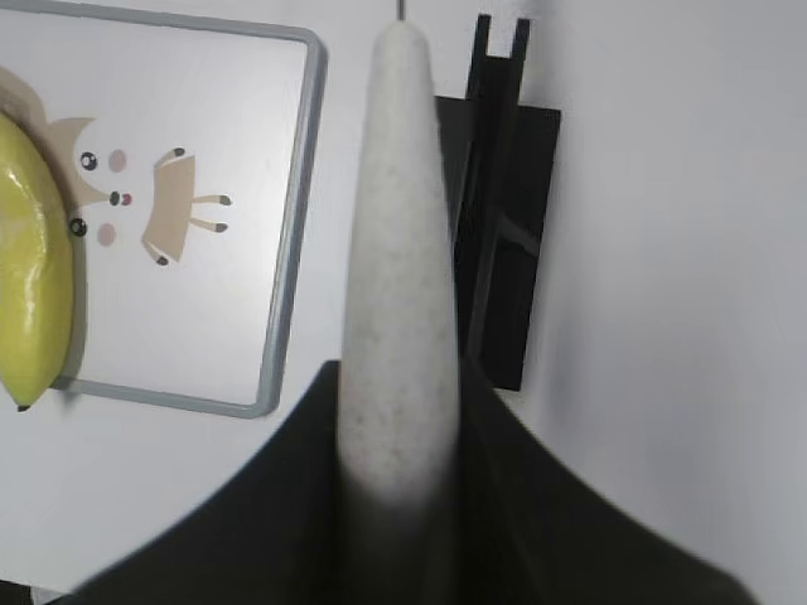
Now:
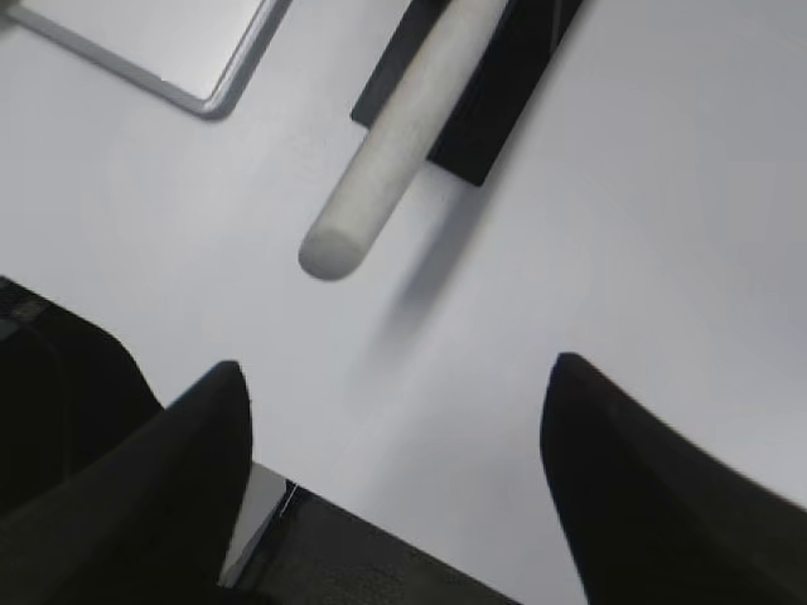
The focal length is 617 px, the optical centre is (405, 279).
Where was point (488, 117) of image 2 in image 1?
[501, 330]
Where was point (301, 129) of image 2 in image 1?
hidden
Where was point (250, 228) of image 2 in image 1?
hidden
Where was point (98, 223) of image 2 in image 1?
hidden
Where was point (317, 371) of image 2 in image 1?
out of view
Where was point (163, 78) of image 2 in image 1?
[211, 399]
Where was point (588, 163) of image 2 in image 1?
[610, 336]
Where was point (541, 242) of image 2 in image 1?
[593, 424]
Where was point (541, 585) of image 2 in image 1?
out of view
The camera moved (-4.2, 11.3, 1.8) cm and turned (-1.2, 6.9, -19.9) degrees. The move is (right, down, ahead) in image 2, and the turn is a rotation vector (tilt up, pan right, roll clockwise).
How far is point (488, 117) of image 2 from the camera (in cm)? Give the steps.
In image 1: (501, 330)
Lens distortion: small
Corrected for the turn = (501, 330) rotated by (1.2, -6.9, 19.9) degrees = (407, 333)
Parallax in y = 333 - 117 = 216 px
Pixels from centre = 333 - 279 = 54 px
Depth = (focal length * move down - pixels from centre * move ahead) / parallax = (617 * 11.3 - 54 * 1.8) / 216 = (6972.1 - 97.2) / 216 = 6874.9 / 216 = 31.8 cm
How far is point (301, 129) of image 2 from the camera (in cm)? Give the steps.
In image 1: hidden, so can't triangulate
Depth by eye ~ 32.1 cm
